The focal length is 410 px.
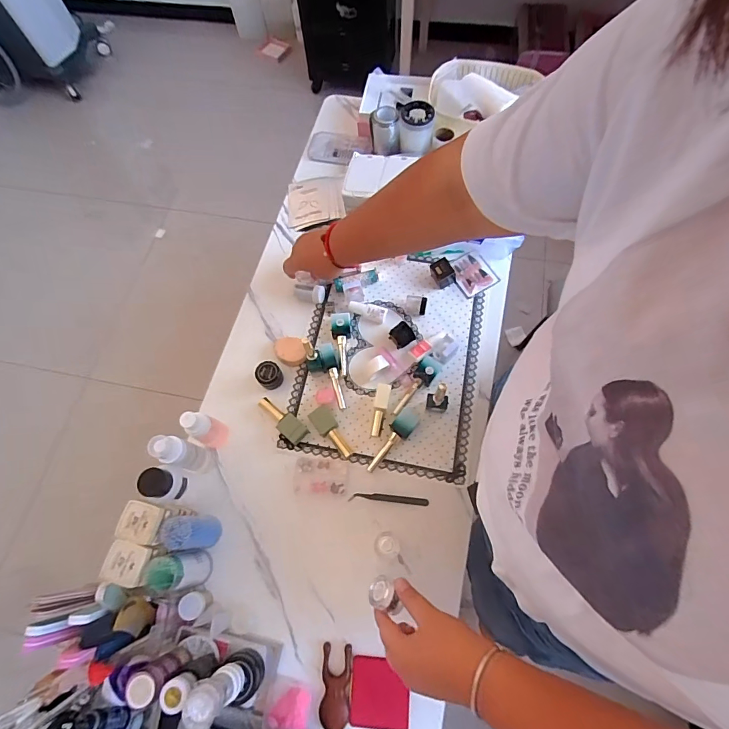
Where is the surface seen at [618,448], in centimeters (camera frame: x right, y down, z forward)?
(13.6, 4.5, 22.1)

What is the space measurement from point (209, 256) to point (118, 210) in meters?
0.41

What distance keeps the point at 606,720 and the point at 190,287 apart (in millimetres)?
1991

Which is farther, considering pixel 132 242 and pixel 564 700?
pixel 132 242

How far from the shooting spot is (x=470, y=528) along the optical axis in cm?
59.5

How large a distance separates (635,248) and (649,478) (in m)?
0.12

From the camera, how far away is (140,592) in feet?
1.61

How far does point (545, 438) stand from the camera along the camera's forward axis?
336 mm

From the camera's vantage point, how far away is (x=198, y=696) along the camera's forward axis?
1.368ft

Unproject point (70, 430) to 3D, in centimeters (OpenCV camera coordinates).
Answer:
(-118.3, 26.4, 166.9)

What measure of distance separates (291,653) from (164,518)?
239 millimetres

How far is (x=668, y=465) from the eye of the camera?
7.90 inches

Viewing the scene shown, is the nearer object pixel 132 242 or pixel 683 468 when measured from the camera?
pixel 683 468

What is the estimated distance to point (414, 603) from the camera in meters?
0.45

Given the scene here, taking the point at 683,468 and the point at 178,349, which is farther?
the point at 178,349

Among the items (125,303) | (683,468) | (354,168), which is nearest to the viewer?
(683,468)

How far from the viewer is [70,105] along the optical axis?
1992 mm

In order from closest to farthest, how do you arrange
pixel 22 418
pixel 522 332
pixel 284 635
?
pixel 284 635 < pixel 522 332 < pixel 22 418

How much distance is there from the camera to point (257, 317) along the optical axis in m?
0.72

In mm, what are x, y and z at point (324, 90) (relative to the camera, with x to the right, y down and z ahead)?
(-188, -1295, 1964)

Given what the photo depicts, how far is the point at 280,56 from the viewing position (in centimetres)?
210.1

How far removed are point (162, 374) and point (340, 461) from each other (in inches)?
67.46

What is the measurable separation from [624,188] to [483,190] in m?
0.13
